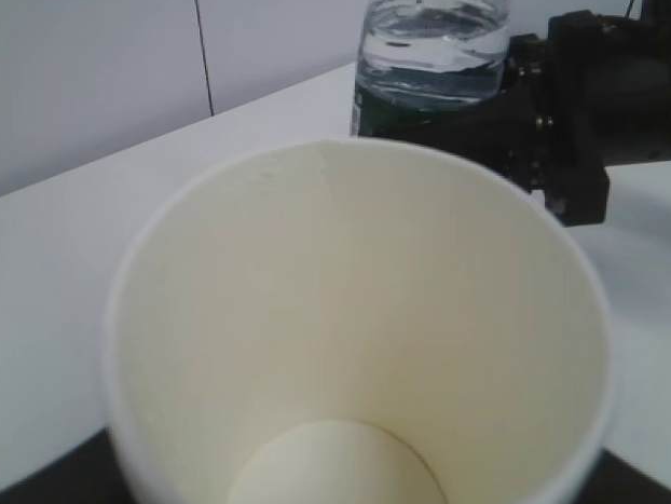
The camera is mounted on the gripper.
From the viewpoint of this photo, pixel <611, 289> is 31.8 centimeters away.
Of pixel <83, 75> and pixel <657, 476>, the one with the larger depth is pixel <83, 75>.
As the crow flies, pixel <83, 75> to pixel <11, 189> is 9.8 centimeters.
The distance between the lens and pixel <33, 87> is 36.9 centimeters.
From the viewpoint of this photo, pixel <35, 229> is 34.1 centimeters away.
